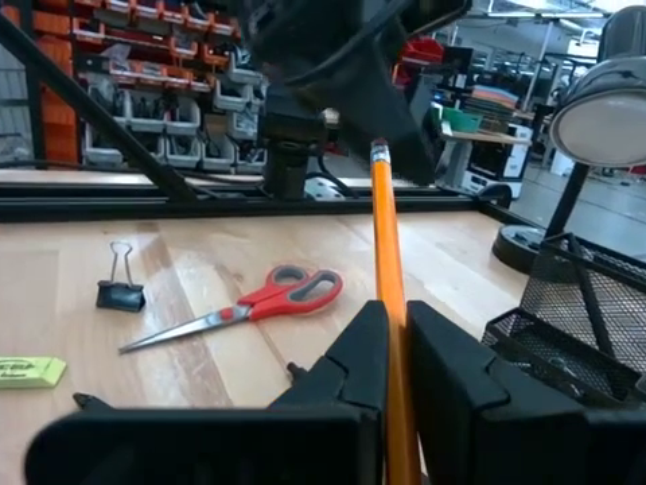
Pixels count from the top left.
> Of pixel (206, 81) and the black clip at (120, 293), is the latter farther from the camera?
No
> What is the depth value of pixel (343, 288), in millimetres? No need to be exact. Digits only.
428
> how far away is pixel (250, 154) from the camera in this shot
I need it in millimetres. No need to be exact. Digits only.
2188
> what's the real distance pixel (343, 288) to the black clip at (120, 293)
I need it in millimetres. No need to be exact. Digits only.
196
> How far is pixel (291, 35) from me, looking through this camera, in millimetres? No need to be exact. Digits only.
198
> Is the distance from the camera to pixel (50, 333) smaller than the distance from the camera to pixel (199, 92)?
Yes
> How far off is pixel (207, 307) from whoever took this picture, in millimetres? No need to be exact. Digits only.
365
